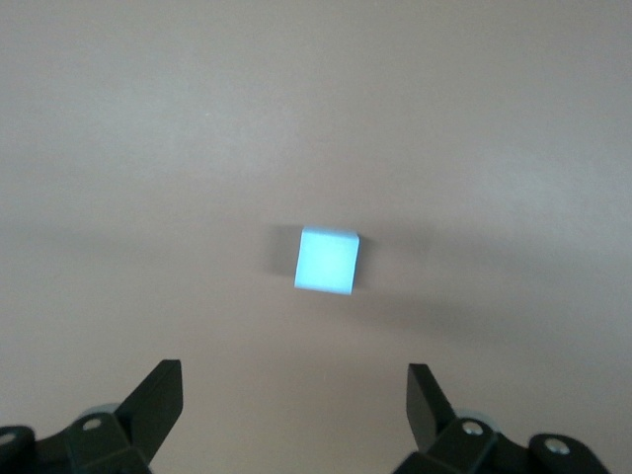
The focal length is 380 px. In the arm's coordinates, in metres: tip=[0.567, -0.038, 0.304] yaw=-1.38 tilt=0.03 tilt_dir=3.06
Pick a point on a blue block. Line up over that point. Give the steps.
Blue block: at (326, 262)
Going straight down, the gripper lands at: (311, 273)
Error right in the picture ~ 0.016 m
Error up in the picture ~ 0.012 m
Picture right, in the arm's axes = (cos(yaw), sin(yaw)) = (cos(-1.38), sin(-1.38)) = (0.190, -0.982)
Picture up, in the arm's axes = (-sin(yaw), cos(yaw)) = (0.982, 0.190)
Move = error right * picture right + error up * picture up = 0.016 * (0.190, -0.982) + 0.012 * (0.982, 0.190) = (0.015, -0.013) m
Target = tip + move = (0.567, -0.038) + (0.015, -0.013) = (0.582, -0.051) m
Distance to move = sqrt(0.015**2 + (-0.013)**2) = 0.01985 m
Already lined up (within 0.02 m)? 0.01985 < 0.02, so yes
